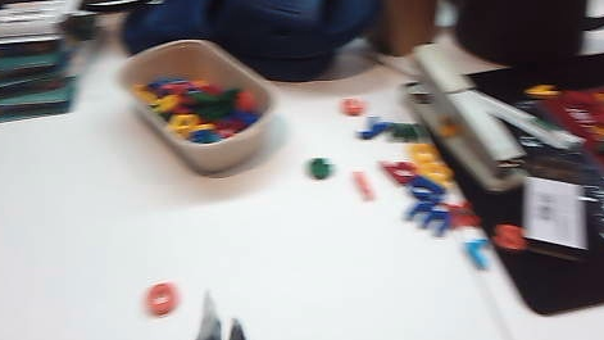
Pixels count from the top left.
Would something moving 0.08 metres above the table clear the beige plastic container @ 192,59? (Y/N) Y
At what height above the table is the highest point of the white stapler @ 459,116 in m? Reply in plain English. Its top is 0.061 metres up.
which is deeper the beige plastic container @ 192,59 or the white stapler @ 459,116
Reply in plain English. That's the beige plastic container.
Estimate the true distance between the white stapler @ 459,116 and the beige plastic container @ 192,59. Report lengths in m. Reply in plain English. 0.295 metres or so.
